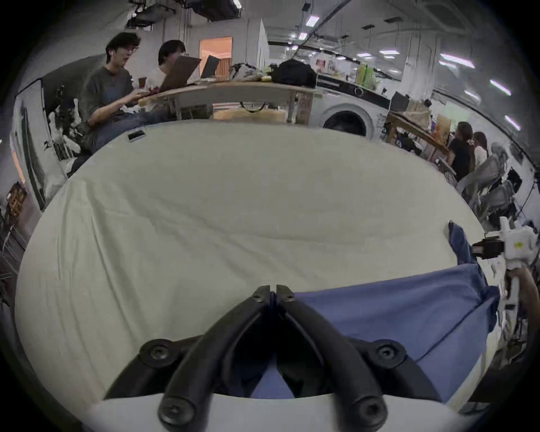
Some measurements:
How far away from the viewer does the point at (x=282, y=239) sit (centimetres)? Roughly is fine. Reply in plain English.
About 21 centimetres from the camera.
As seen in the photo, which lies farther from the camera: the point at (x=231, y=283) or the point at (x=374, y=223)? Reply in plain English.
The more distant is the point at (x=374, y=223).
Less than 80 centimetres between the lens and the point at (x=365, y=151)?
Yes
